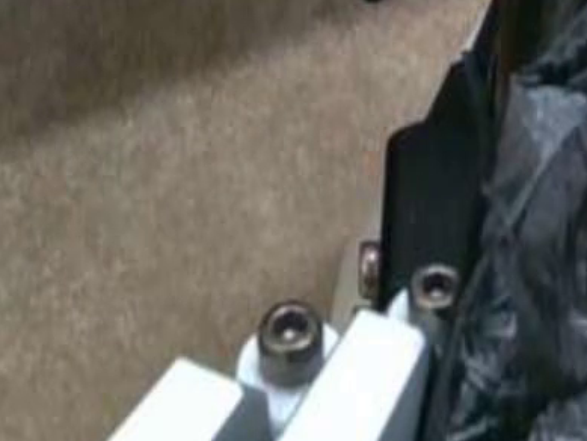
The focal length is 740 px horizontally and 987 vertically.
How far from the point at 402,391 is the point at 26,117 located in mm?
393

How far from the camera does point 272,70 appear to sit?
1.515 feet

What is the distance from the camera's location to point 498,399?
89mm

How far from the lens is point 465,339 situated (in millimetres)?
91

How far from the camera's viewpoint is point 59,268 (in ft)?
1.36

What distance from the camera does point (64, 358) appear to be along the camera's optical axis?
40.2 cm

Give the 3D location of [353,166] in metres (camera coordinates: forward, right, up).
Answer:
(0.447, 0.037, 0.025)

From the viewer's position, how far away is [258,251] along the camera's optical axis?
0.43m

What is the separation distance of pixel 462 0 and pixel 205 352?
0.798 ft

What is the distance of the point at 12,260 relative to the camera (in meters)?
0.41

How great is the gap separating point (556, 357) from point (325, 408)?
0.03m

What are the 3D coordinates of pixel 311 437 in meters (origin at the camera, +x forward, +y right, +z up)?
(0.079, 0.002, -0.016)

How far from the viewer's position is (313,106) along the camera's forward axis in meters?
0.46

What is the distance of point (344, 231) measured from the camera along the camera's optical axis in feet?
1.42

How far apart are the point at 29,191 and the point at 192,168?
0.276ft

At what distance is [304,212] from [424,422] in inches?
13.64

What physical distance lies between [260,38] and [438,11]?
0.12 meters

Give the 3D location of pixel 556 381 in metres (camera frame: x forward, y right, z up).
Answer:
(0.088, 0.032, -0.015)
